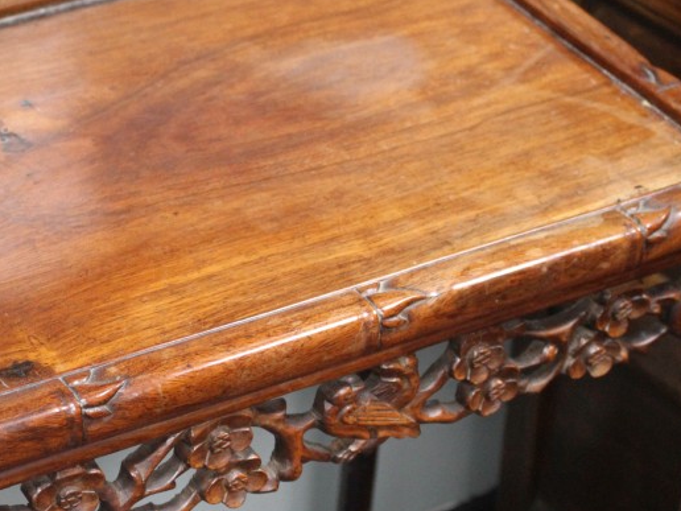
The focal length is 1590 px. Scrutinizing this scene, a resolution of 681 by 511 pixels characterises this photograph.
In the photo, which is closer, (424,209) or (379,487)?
(424,209)

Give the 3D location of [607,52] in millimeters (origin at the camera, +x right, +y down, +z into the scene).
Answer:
(173, -132, 1052)

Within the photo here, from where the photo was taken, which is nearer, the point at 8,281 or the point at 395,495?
the point at 8,281

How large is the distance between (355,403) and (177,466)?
0.35 feet

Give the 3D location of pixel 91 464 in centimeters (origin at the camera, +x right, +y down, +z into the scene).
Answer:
(-13, 11, 81)

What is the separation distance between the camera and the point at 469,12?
43.1 inches

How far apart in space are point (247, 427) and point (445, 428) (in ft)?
2.72

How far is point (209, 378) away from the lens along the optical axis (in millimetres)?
789

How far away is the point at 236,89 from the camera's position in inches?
39.7

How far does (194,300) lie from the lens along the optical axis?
0.83 m

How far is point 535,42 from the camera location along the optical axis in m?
1.07

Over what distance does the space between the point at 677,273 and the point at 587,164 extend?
97mm

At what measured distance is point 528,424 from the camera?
4.82ft

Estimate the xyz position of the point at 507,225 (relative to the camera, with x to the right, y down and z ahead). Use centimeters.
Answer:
(9, -2, 90)

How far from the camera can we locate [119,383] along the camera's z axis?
77 cm

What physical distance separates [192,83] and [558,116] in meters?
0.23

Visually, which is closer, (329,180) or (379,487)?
(329,180)

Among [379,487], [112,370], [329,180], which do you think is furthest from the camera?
[379,487]

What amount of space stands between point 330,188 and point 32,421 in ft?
0.84

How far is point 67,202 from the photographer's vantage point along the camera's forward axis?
906 millimetres

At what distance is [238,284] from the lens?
0.85 m

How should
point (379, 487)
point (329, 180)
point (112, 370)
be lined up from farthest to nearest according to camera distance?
1. point (379, 487)
2. point (329, 180)
3. point (112, 370)

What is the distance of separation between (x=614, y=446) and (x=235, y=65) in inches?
23.1
